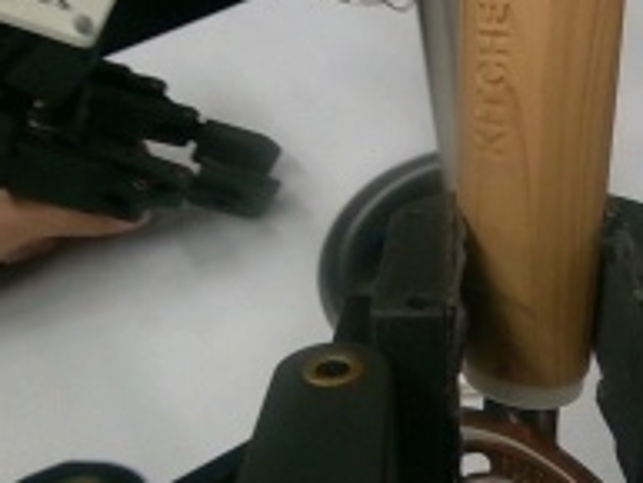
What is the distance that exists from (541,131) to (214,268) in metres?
0.297

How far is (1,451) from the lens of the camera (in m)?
0.332

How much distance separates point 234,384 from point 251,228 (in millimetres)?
90

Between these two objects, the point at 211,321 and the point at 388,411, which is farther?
the point at 211,321

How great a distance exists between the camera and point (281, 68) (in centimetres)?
47.2

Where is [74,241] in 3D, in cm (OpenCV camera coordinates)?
(-12.5, 0.0, 40.6)

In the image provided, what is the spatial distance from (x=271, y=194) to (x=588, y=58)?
0.930 ft

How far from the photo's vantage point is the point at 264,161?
0.377m

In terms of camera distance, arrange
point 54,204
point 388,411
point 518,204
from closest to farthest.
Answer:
point 388,411 < point 518,204 < point 54,204

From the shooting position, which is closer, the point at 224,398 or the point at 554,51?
the point at 554,51

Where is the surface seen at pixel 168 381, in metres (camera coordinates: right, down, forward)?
(-0.065, 0.061, 0.334)

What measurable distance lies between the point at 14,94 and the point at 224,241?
4.50 inches

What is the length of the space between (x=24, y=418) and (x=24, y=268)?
3.59 inches

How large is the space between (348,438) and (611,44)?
5.8 centimetres

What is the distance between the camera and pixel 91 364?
35.0cm

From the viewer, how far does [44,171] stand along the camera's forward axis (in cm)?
32.2

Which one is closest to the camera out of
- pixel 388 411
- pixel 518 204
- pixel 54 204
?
pixel 388 411

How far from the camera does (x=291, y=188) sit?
0.397 meters

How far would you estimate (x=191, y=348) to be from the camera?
343 millimetres

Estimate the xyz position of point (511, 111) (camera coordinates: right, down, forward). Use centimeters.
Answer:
(2.4, -1.6, 8.8)

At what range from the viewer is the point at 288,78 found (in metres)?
0.464

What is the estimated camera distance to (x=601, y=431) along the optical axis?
0.268 m

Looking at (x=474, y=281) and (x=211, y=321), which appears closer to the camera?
(x=474, y=281)
